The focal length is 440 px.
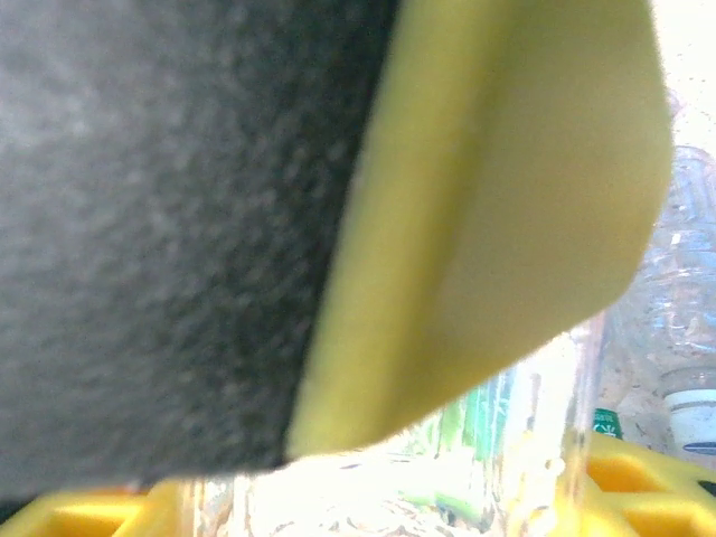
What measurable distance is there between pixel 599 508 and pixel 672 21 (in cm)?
47.7

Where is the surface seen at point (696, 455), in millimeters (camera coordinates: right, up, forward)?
(156, -85, 201)

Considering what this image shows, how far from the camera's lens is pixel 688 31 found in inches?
14.55

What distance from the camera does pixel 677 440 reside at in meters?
0.201

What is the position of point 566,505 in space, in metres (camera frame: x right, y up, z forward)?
(0.029, -0.032, 0.060)

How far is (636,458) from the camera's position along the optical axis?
0.070 meters

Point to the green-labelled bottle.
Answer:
[492, 425]

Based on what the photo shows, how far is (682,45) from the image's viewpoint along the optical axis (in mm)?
364

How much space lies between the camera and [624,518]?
0.058 metres

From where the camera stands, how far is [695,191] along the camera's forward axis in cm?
27.7

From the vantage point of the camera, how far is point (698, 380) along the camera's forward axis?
200 millimetres

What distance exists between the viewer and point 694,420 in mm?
195

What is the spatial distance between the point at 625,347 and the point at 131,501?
0.834 ft
